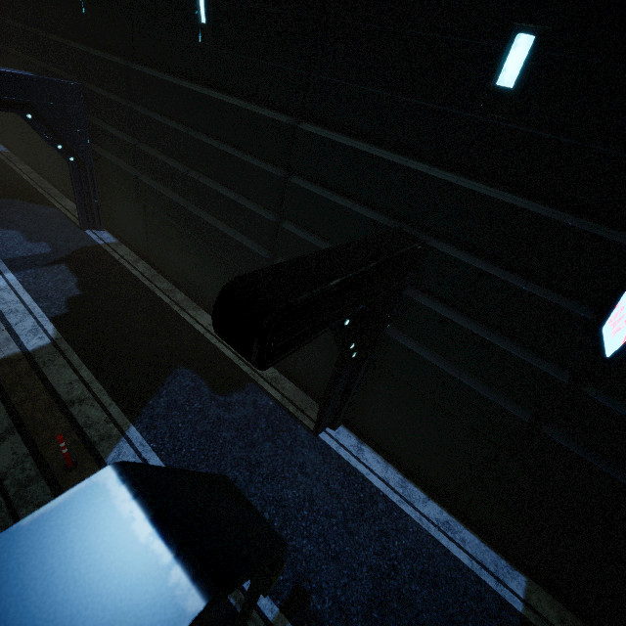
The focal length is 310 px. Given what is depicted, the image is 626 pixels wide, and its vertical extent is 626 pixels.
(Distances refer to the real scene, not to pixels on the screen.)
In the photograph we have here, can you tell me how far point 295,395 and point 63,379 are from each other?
5337mm

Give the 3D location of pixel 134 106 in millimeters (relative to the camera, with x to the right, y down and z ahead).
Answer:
(-5102, -5912, 8945)

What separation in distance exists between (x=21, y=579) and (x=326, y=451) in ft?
23.5

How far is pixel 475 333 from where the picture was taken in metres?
5.02

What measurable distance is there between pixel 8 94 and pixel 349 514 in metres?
14.1

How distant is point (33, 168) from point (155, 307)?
44.4 ft

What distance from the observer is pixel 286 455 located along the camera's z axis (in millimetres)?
6809

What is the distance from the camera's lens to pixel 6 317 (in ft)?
26.5

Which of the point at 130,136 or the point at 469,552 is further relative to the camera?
the point at 130,136

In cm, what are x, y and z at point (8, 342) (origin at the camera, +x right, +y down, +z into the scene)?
(-723, 71, 743)

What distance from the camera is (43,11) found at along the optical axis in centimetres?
1040

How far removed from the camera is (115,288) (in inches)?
393

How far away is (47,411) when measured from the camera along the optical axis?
636 cm

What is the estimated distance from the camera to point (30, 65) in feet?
39.0

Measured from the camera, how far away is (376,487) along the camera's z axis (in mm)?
6695

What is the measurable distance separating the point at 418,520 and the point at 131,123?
41.1 ft

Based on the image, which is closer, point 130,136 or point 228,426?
point 228,426

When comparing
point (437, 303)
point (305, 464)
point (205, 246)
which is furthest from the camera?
point (205, 246)

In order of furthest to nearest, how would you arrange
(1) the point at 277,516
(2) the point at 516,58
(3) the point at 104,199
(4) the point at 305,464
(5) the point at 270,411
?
(3) the point at 104,199 → (5) the point at 270,411 → (4) the point at 305,464 → (1) the point at 277,516 → (2) the point at 516,58

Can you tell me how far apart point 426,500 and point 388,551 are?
147 centimetres

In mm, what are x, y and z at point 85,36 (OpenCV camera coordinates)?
(-6817, -8283, 9383)

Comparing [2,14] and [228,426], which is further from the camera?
[2,14]

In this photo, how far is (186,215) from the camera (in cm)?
888
